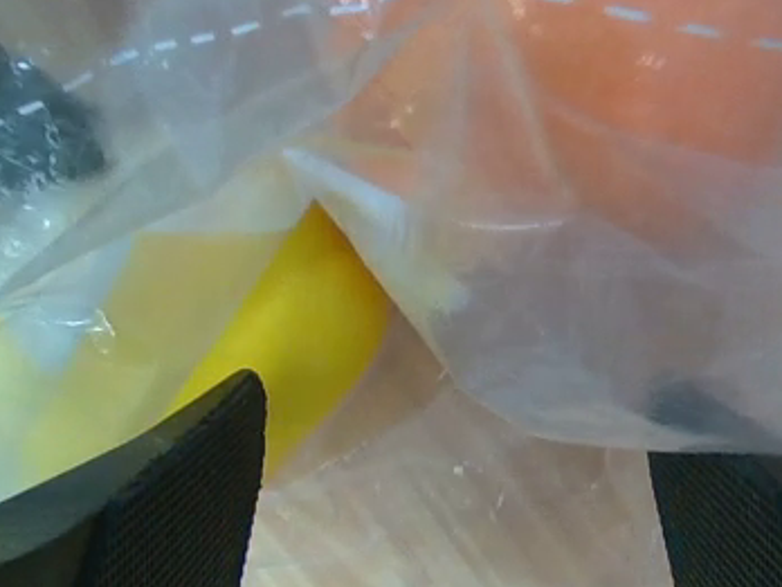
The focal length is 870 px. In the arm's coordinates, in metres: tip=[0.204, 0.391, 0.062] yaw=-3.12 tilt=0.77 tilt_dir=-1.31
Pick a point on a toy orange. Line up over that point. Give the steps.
Toy orange: pixel (623, 28)
Spot straight below the gripper: (497, 353)
Error right in the image: about 0.024 m
Error up in the image: about 0.066 m
Image right, in the arm's axes = (cos(yaw), sin(yaw)) = (cos(-3.12), sin(-3.12)) = (-1.000, -0.022)
Image up, in the arm's axes = (-sin(yaw), cos(yaw)) = (0.022, -1.000)
Move = error right * image right + error up * image up = 0.024 * (-1.000, -0.022) + 0.066 * (0.022, -1.000) = (-0.023, -0.067) m
Goal = tip + move = (0.204, 0.391) + (-0.023, -0.067) = (0.181, 0.324) m
Distance to move = sqrt((-0.023)^2 + (-0.067)^2) = 0.071 m
Lined up already (within 0.02 m)? 0.071 >= 0.02, so no
